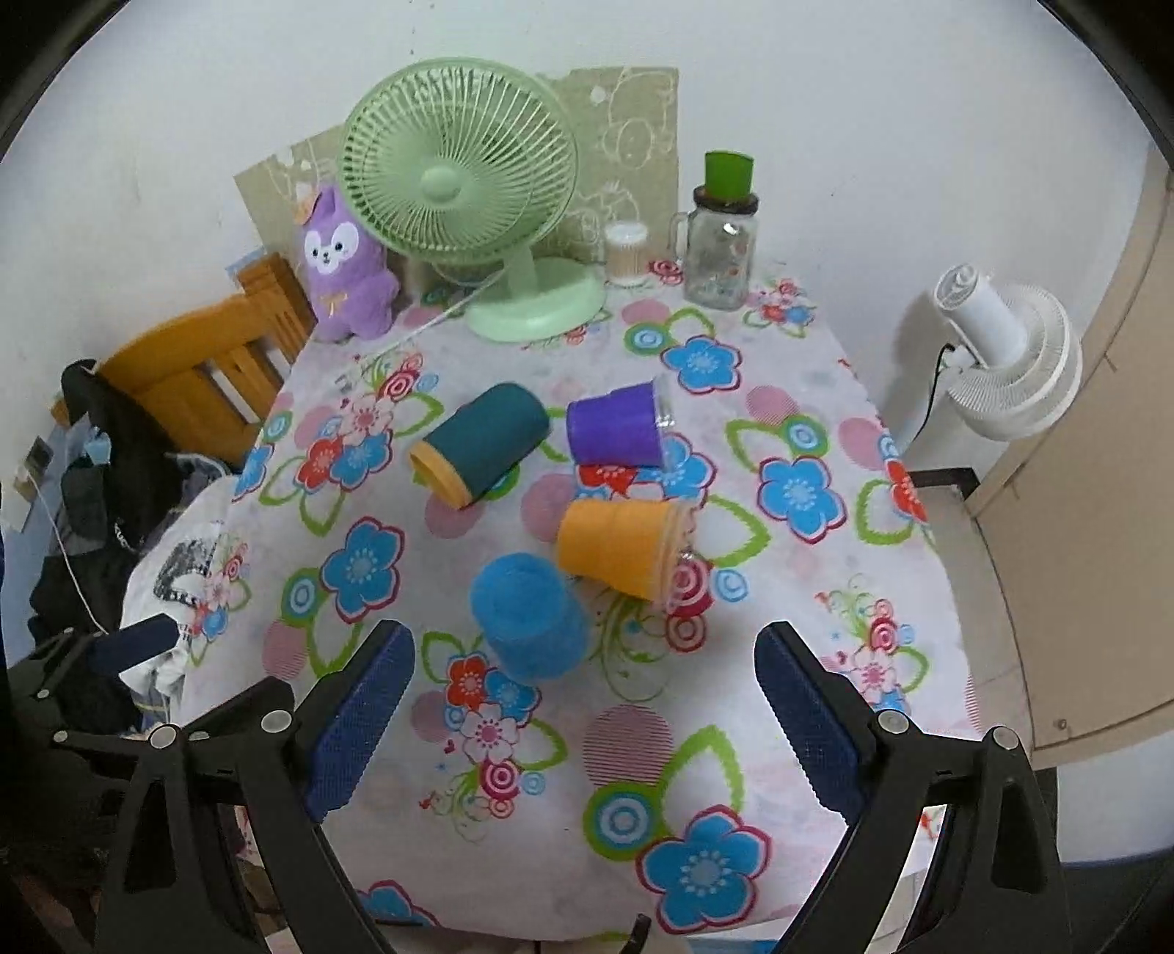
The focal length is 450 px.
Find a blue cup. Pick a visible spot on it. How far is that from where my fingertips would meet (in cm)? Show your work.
Where the fingertips would meet: pixel (587, 626), depth: about 12.9 cm
Blue cup: pixel (525, 617), depth: about 23.6 cm
Ahead = object depth - fingertip depth = 23.6 - 12.9 = 10.7 cm
Right of the fingertips: about -3.2 cm
Down from the fingertips: about 2.6 cm
Straight-line distance = sqrt(ahead^2 + right^2 + down^2) = sqrt(10.7^2 + (-3.2)^2 + 2.6^2) = 11.5 cm
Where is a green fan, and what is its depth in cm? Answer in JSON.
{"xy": [459, 166], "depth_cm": 27.4}
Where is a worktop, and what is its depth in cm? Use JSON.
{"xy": [808, 412], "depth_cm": 39.4}
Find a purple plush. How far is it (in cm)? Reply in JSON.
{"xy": [342, 268], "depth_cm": 44.9}
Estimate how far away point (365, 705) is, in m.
0.085
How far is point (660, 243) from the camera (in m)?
0.549
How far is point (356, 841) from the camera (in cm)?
22.8
